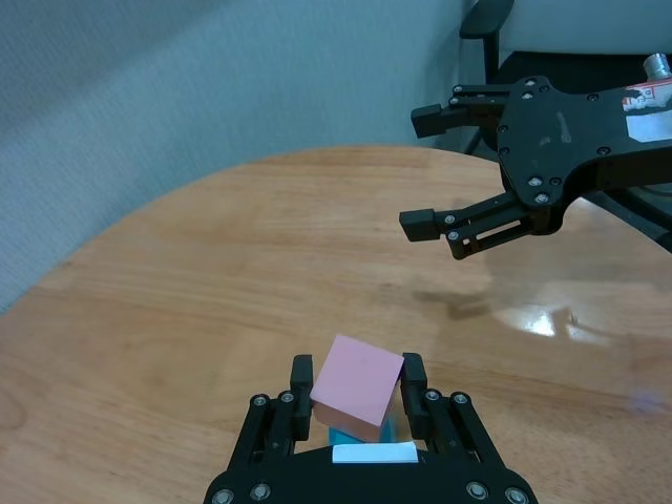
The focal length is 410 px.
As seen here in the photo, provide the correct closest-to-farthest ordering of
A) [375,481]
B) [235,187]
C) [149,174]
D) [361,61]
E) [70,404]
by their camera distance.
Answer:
[375,481] → [70,404] → [235,187] → [149,174] → [361,61]

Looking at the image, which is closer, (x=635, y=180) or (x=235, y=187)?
(x=635, y=180)

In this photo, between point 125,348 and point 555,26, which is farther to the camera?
point 555,26

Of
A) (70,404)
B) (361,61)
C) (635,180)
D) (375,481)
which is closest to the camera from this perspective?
(375,481)

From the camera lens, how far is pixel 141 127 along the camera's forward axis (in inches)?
17.65

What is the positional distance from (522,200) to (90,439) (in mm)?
310

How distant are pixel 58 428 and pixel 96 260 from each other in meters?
0.17

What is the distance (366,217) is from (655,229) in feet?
3.92

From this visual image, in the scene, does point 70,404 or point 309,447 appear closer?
point 309,447

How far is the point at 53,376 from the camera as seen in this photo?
0.32 metres

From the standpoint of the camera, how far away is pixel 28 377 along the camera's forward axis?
1.074 ft

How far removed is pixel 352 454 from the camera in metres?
0.11

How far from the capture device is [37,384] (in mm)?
321

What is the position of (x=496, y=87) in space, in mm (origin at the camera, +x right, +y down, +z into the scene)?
(97, -99, 241)

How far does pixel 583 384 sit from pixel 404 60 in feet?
2.79

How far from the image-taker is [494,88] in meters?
0.24

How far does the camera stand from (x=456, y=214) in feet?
0.67

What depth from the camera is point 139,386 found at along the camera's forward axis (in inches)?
11.85

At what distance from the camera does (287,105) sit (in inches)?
25.05

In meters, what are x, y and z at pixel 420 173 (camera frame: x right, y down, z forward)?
(0.085, -0.078, 0.392)

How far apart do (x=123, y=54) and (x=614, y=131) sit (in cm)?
43.0

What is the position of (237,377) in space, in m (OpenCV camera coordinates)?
(-0.066, 0.086, 0.290)

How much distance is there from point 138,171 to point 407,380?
41.3 centimetres
